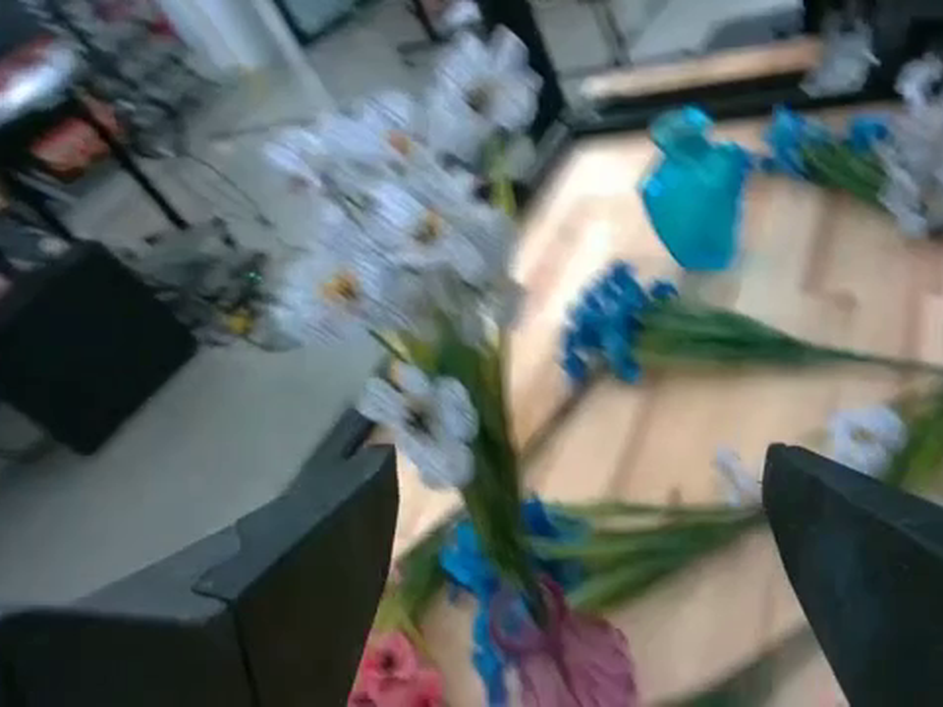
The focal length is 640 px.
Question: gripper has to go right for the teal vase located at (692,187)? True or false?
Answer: True.

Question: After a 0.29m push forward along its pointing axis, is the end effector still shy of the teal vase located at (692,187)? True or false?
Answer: True.

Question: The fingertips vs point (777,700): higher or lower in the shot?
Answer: Higher.

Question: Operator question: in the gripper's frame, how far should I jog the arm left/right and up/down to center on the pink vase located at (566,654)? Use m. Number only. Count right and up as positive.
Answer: [0.008, -0.178]

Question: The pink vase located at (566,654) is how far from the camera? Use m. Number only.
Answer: 0.300

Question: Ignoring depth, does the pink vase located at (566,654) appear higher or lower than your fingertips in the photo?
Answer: Lower.

